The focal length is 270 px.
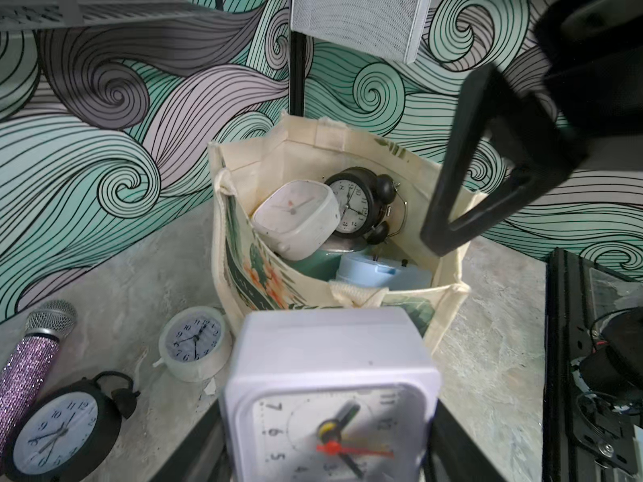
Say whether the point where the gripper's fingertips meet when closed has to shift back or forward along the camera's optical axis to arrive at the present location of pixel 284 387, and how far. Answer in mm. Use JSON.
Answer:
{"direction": "back", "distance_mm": 27}

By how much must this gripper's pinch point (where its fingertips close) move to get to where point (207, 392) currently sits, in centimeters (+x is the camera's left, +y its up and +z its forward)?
(14.9, -13.3, 25.6)

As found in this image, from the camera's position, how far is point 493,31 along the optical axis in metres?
0.497

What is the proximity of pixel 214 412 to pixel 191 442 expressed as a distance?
10 millimetres

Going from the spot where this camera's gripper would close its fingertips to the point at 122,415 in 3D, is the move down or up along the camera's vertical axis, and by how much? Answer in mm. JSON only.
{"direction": "down", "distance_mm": 147}

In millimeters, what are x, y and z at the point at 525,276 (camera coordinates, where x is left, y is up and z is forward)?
(-410, -68, 536)

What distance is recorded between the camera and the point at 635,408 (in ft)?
1.144

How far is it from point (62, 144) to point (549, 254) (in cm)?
94.3

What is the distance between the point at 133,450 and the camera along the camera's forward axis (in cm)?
30.6

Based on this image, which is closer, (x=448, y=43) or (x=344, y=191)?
(x=344, y=191)

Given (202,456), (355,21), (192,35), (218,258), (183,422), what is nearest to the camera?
(202,456)

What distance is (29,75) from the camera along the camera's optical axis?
13.75 inches

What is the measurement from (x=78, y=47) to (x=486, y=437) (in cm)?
73.0

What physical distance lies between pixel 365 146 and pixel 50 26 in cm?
32.3

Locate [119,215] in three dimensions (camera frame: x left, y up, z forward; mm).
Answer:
(373, 44, 504)

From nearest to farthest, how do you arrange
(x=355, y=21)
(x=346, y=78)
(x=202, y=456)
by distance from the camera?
(x=202, y=456) → (x=355, y=21) → (x=346, y=78)

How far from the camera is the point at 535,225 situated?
606 millimetres

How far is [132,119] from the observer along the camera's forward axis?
1.531 ft

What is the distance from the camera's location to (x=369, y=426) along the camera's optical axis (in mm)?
72

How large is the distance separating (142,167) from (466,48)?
653 millimetres

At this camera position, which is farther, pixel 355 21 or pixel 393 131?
pixel 393 131

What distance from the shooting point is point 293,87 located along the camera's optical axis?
29.26 inches

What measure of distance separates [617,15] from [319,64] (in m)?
0.690

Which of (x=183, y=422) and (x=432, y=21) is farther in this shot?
(x=432, y=21)

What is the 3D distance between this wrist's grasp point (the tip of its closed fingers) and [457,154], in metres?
0.110

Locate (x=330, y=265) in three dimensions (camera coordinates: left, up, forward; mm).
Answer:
(-11, -27, 316)

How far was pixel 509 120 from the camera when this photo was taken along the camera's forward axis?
0.392 feet
